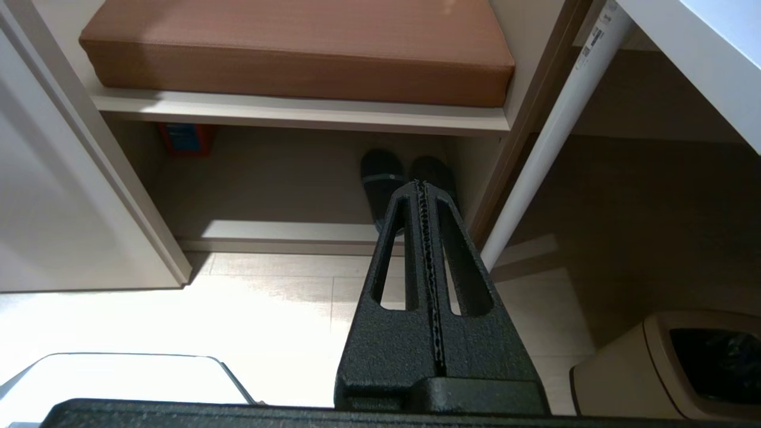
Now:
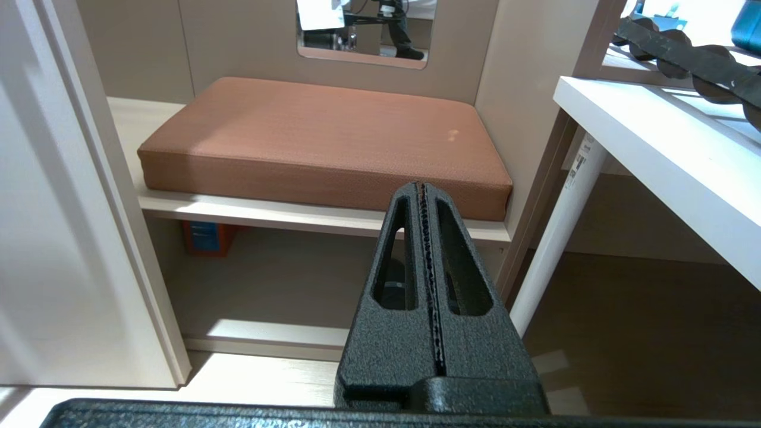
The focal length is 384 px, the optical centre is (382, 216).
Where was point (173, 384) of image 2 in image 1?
[177, 283]
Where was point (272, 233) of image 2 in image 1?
[255, 129]
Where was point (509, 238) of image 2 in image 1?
[508, 126]
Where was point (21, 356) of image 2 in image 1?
[19, 267]
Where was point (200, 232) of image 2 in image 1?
[176, 131]
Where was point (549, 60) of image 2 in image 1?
out of view
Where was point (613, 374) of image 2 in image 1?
[599, 254]
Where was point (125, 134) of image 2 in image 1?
[62, 19]
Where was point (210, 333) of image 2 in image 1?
[205, 234]
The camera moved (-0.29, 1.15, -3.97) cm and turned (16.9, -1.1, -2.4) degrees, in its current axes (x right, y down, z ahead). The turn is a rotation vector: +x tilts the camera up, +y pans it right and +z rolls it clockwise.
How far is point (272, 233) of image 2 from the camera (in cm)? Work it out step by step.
Same point in image 1: (255, 129)
Lens distortion: small
Without the rotation = (255, 129) rotated by (-16.9, 1.1, 2.4) degrees = (267, 239)
Parallax in y = 239 − 233 = 6 px, too small to triangulate
Estimated depth ≈ 114.7 cm
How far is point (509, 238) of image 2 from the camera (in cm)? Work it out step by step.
Same point in image 1: (508, 126)
Lens distortion: small
Without the rotation = (508, 126) rotated by (-16.9, 1.1, 2.4) degrees = (515, 246)
Parallax in y = 246 − 238 = 8 px, too small to triangulate
Estimated depth ≈ 70.4 cm
